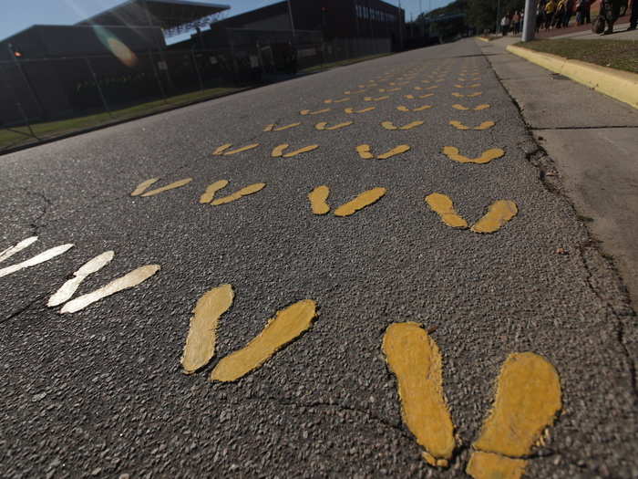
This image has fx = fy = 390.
(1) Checking: how far is the pair of yellow footprints located at 253,348 from my camera right now? Answer in a sentence.
Solution: I'd say 72 cm.
(2) Checking: how far is the yellow paint on road located at 420,390 from my camera right now? Answer in a sentence.
Solution: I'd say 64 cm.
(3) Checking: how far is pixel 435,335 from my camera right now? Answer in a sentence.
Solution: I'd say 70 cm.
(4) Checking: how far is pixel 586,318 from my camera right now? Answer in a sentence.
Solution: I'd say 69 cm.
(5) Checking: how far is pixel 631,349 from my camera right now? Answer in a sentence.
Solution: I'd say 65 cm.
(6) Checking: how far is pixel 486,396 from my camera right now? Answer in a sentence.
Solution: I'd say 63 cm.
(7) What distance separates the pair of yellow footprints located at 253,348 from pixel 435,335? Tell me briefly.
Solution: Roughly 33 cm.
(8) Distance, pixel 631,349 to the yellow paint on road located at 420,390? Tell me briefly.
Solution: Close to 36 cm.
